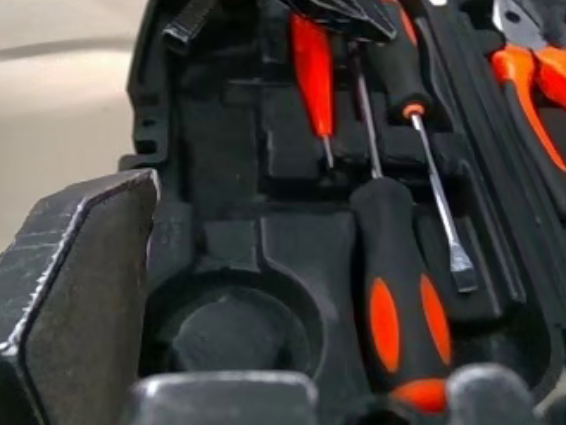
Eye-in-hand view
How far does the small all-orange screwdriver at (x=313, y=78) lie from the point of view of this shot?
Approximately 0.276 meters.
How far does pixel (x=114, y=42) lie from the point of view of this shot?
Approximately 0.319 meters.
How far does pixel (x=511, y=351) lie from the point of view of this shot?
Approximately 0.212 meters.
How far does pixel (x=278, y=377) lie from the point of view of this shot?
Approximately 0.053 meters.
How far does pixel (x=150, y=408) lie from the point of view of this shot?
Approximately 0.051 meters.
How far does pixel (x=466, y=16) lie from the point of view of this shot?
Approximately 0.311 meters.
